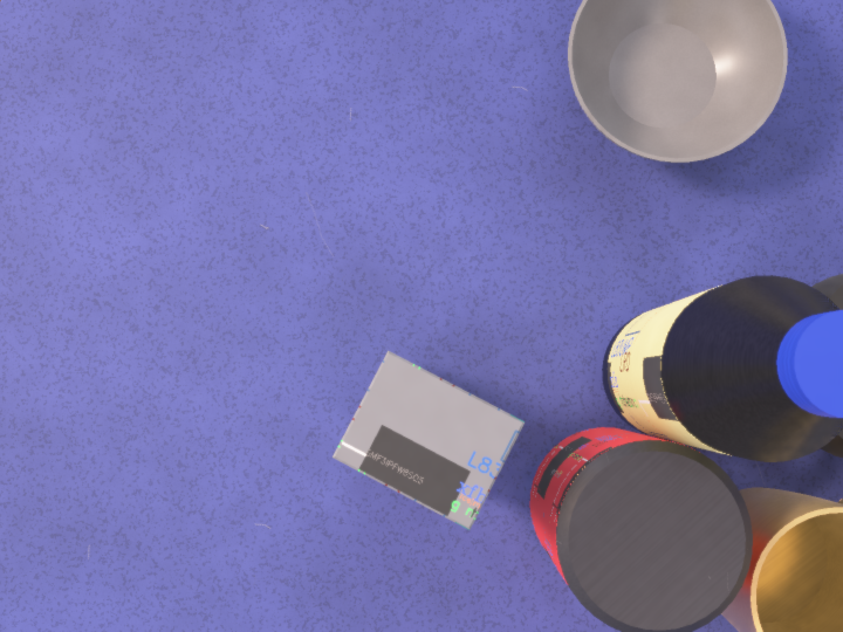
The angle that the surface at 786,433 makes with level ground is 65°.
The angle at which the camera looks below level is 86°.
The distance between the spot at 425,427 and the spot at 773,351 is 120 mm.
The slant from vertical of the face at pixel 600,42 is 49°.
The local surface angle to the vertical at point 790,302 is 25°.
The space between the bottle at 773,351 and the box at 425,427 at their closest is 52 mm.
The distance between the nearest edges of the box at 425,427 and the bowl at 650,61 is 136 mm.
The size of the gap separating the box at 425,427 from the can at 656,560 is 28 mm.
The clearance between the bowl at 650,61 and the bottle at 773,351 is 66 mm.
